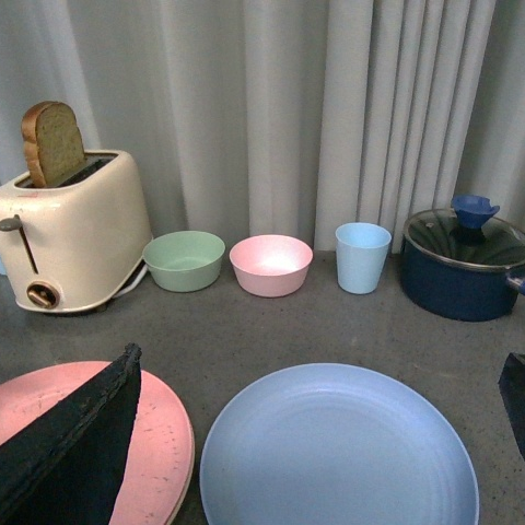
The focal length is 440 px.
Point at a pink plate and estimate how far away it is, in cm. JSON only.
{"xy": [161, 453], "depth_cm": 38.1}
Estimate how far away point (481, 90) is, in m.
0.60
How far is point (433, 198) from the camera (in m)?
0.66
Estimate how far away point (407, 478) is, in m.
0.37
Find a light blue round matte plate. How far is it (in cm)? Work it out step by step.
Position in the image: (323, 443)
Endpoints: (205, 444), (462, 444)
Span in the image = 462 - 205 = 257 px
Physical span ≈ 22.2 cm
Distance = focal length · physical span / span in the image = 440 · 22.2 / 257 = 38.0 cm
